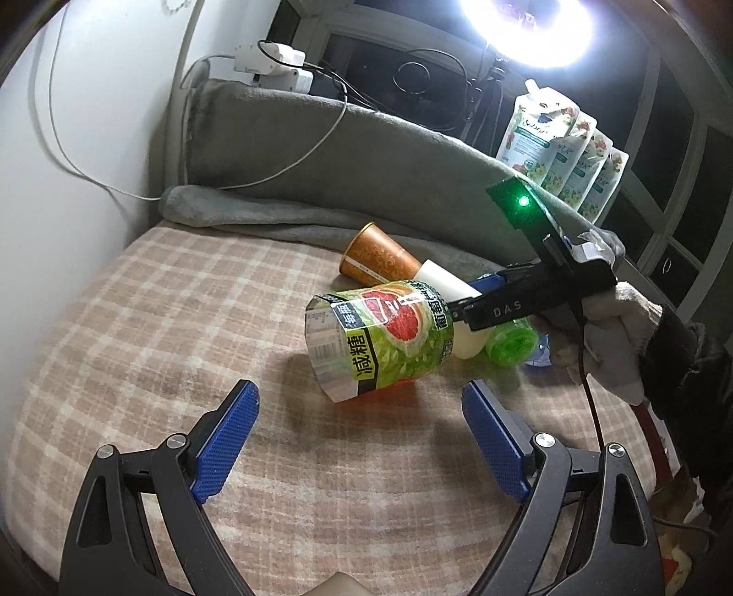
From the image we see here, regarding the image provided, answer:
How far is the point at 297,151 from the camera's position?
1.083 ft

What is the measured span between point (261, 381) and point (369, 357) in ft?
0.288

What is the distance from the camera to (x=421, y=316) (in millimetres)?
196

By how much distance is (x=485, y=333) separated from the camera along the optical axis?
26.1cm

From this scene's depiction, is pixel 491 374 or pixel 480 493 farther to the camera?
pixel 491 374

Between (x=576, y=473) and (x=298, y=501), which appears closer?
(x=576, y=473)

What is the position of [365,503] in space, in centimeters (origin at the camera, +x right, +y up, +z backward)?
(0.3, -13.0, -15.2)

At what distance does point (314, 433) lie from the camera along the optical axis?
0.597 feet

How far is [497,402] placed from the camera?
0.293ft

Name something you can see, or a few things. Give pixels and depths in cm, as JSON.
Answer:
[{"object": "white cup", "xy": [447, 287], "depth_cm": 26.7}, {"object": "orange paper cup", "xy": [378, 262], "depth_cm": 30.0}, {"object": "bed", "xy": [151, 321], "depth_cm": 20.0}, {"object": "grey blanket", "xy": [321, 151], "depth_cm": 33.2}, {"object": "cut green tea bottle", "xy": [385, 339], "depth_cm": 18.0}]

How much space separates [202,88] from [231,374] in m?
0.376

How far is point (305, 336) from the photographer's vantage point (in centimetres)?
23.2

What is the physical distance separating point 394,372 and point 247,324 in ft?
0.444

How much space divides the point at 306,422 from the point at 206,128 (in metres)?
0.387

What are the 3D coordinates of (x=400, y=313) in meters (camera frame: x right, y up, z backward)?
(0.026, -0.006, -0.191)

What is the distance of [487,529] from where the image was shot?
14.8cm

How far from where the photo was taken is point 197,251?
29.0 cm

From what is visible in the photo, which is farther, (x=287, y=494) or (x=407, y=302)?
(x=407, y=302)
